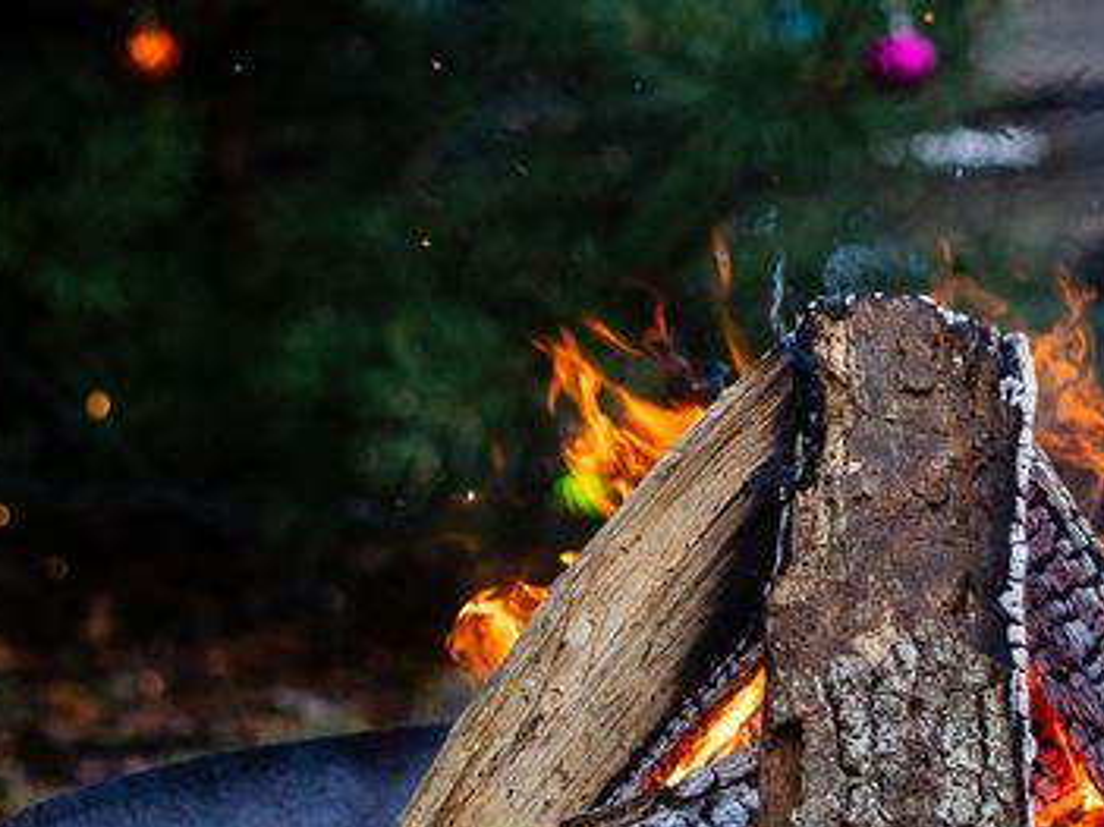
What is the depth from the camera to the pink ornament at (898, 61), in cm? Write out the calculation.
Edge pixels: (867, 57), (938, 57)
Physical size across the line of sight: about 14.3 cm
Size in the image = 938 - 867 = 71 px
Focal length: about 2420 px
Distance from the camera = focal length * physical size / size in the image = 2420 * 14.3 / 71 = 487.4 cm
